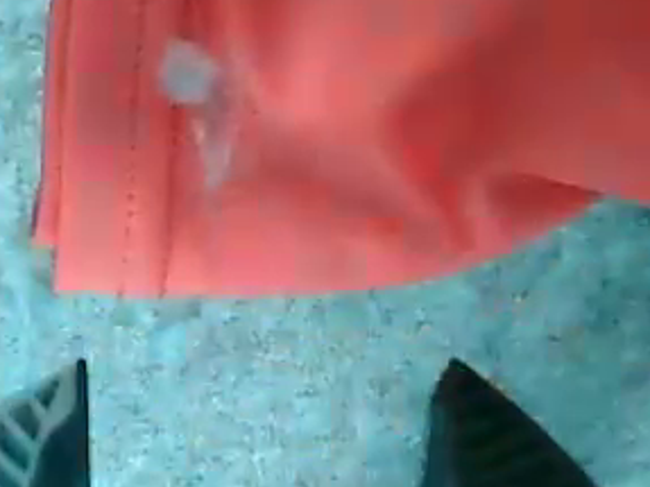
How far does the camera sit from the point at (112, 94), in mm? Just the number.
160
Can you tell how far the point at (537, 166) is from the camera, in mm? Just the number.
176
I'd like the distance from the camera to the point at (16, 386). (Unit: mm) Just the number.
192
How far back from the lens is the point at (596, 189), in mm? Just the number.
181
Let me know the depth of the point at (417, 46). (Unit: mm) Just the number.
162
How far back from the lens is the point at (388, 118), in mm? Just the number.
167
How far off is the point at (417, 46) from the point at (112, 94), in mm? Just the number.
49
